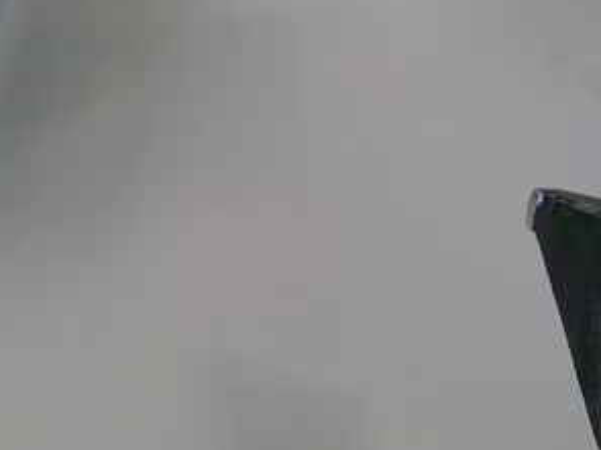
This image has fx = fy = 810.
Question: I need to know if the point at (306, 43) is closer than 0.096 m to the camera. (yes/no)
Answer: no

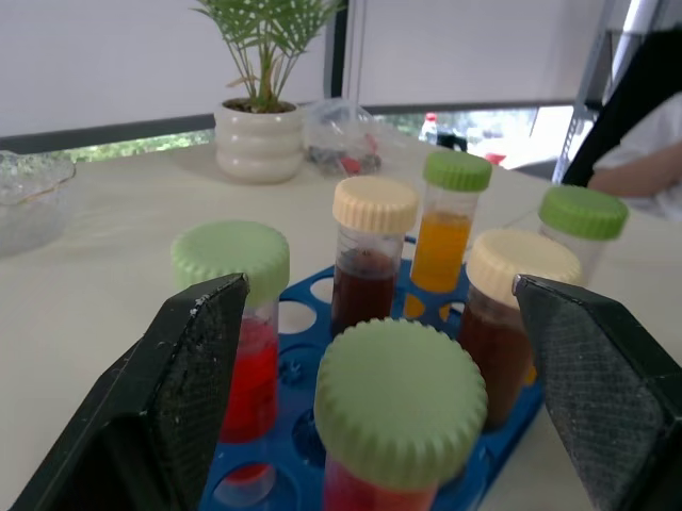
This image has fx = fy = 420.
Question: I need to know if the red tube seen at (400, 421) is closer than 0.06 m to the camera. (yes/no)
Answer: no

